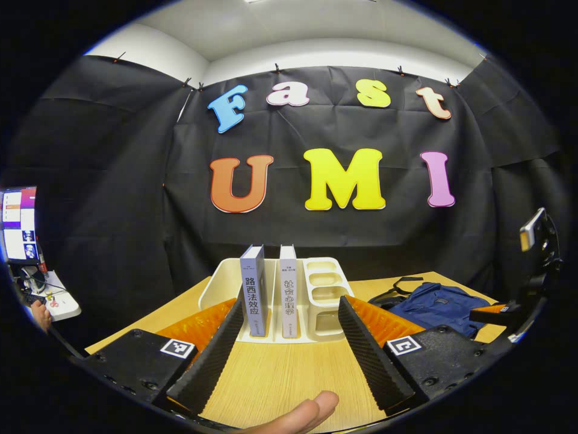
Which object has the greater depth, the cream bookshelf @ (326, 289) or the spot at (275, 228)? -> spot at (275, 228)
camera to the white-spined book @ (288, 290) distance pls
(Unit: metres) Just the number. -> 0.352
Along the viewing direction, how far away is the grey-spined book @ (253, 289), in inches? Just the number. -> 14.0
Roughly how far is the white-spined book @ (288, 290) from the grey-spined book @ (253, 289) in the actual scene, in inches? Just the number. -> 2.8
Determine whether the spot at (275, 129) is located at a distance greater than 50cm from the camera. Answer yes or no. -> yes
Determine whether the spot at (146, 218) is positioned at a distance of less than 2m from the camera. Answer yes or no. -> yes
